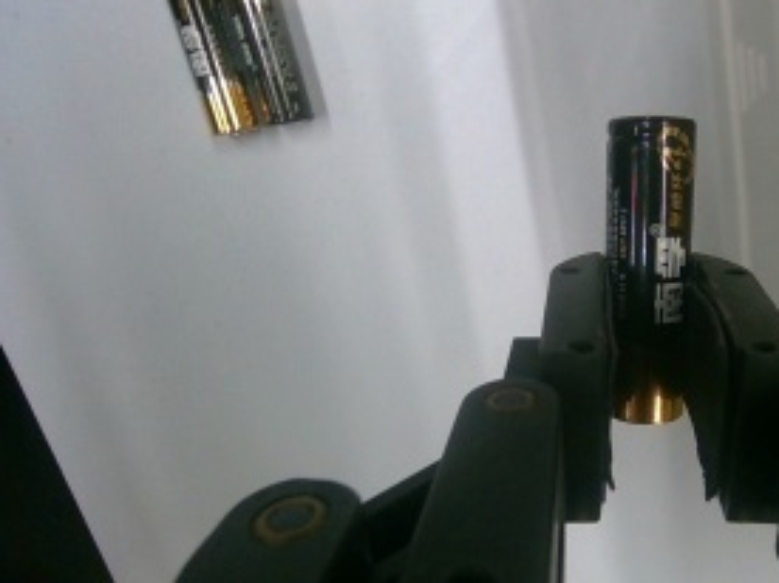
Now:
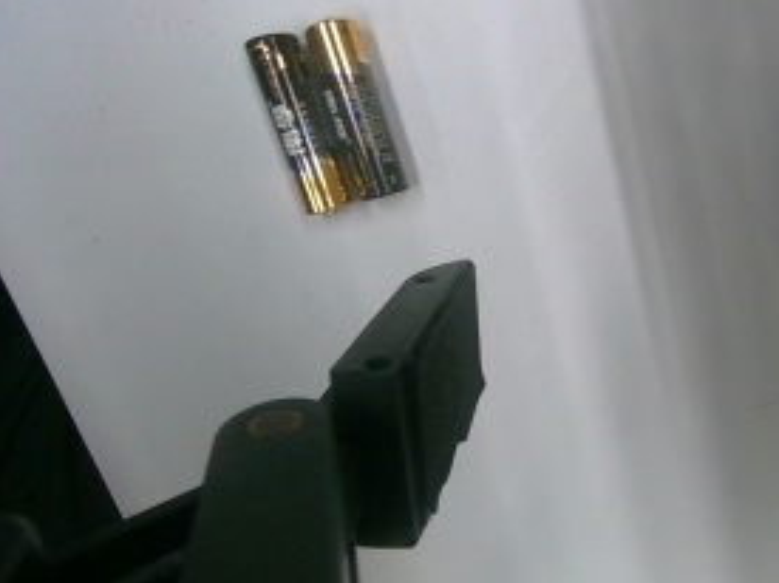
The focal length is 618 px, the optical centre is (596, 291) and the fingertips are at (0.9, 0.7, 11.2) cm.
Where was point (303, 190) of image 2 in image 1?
[210, 111]
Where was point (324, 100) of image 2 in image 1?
[232, 26]
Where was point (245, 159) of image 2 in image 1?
[157, 77]
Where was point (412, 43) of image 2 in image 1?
out of view
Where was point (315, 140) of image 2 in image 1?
[223, 63]
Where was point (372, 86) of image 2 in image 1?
[280, 16]
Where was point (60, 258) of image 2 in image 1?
out of view
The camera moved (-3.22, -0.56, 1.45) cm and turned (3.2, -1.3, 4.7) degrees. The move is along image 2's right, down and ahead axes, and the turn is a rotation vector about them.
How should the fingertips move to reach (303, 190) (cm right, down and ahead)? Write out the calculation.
Same point in image 1: (210, 111)
Lens distortion: small
Without the rotation = (210, 111) rotated by (-3.2, 1.3, -4.7) degrees = (222, 181)
Disparity in x = 222 - 303 = -81 px
Pixels from centre = 222 - 596 = -374 px
Depth = (focal length × move right - pixels from centre × move ahead) / disparity = (618 × (-3.22) - (-374) × 1.45) / (-81) = (-1989.96 - (-542.3)) / (-81) = -1447.66 / (-81) = 17.9 cm
Right of the camera = (x - centre x) × depth / focal length = (303 - 596) × 17.9 / 618 = -8.5 cm
Down from the camera = (y - centre y) × depth / focal length = (190 - 291) × 17.9 / 618 = -2.9 cm
Offset = (right, down, depth) - fingertips = (-8.5, -2.9, 17.9) - (0.9, 0.7, 11.2) = (-9.4, -3.6, 6.7) cm
Between the fingers? no
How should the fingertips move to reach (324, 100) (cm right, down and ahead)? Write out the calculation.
Same point in image 1: (232, 26)
Lens distortion: small
Without the rotation = (232, 26) rotated by (-3.2, 1.3, -4.7) degrees = (239, 98)
Disparity in x = 239 - 324 = -85 px
Pixels from centre = 239 - 596 = -357 px
Depth = (focal length × move right - pixels from centre × move ahead) / disparity = (618 × (-3.22) - (-357) × 1.45) / (-85) = (-1989.96 - (-517.65)) / (-85) = -1472.31 / (-85) = 17.3 cm
Right of the camera = (x - centre x) × depth / focal length = (324 - 596) × 17.3 / 618 = -7.6 cm
Down from the camera = (y - centre y) × depth / focal length = (100 - 291) × 17.3 / 618 = -5.3 cm
Offset = (right, down, depth) - fingertips = (-7.6, -5.3, 17.3) - (0.9, 0.7, 11.2) = (-8.5, -6.0, 6.1) cm
Between the fingers? no
